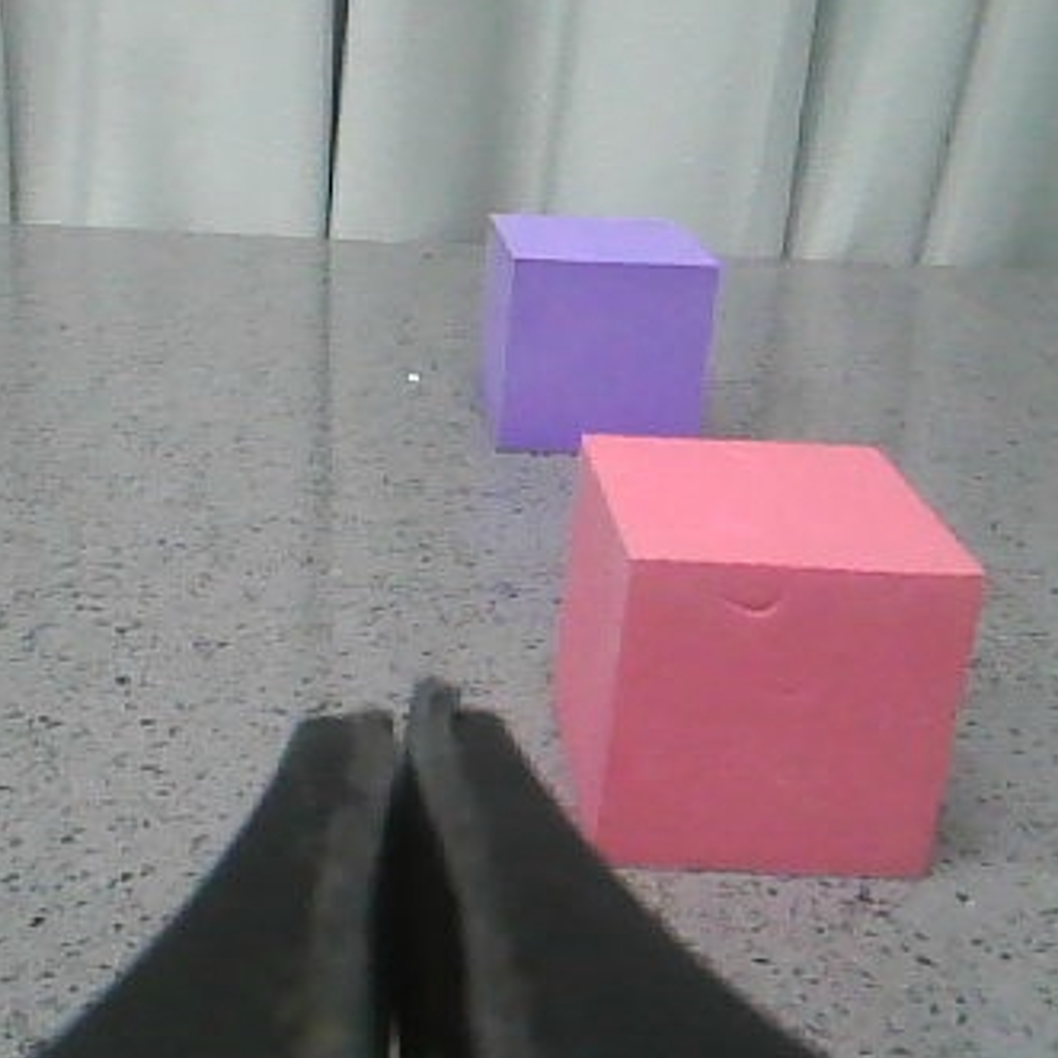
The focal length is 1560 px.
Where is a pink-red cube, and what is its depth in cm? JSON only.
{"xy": [771, 605], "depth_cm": 25.8}
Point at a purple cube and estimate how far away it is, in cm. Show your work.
Pixel: (596, 302)
Endpoints: (488, 331), (712, 338)
Apparent span = √((712 - 488)² + (338 - 331)²) = 224 px
True span ≈ 6.6 cm
Distance = focal length · true span / apparent span = 1560 · 6.6 / 224 = 46.0 cm
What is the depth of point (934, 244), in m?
0.733
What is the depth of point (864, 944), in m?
0.260
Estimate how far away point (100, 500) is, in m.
0.419
